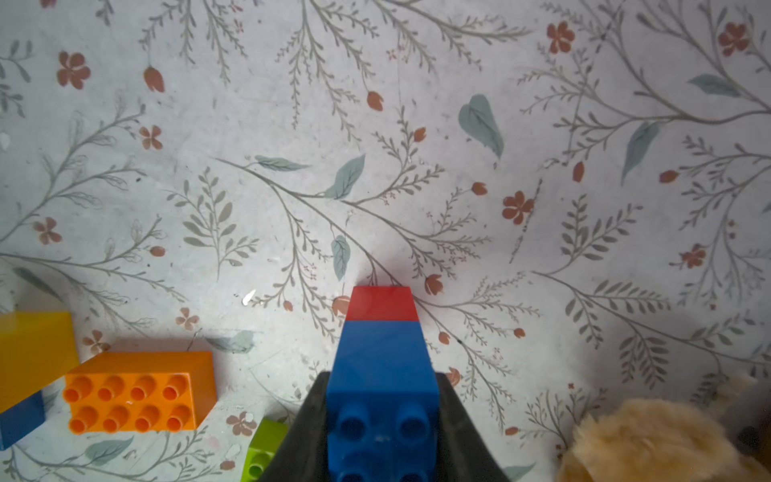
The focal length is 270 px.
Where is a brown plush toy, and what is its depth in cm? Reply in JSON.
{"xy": [659, 440], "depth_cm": 11.1}
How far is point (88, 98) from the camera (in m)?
0.136
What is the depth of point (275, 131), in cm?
14.0
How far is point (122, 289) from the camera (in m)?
0.151
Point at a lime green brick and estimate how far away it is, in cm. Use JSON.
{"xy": [271, 430], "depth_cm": 15.9}
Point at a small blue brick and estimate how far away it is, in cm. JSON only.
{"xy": [381, 389], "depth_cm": 7.6}
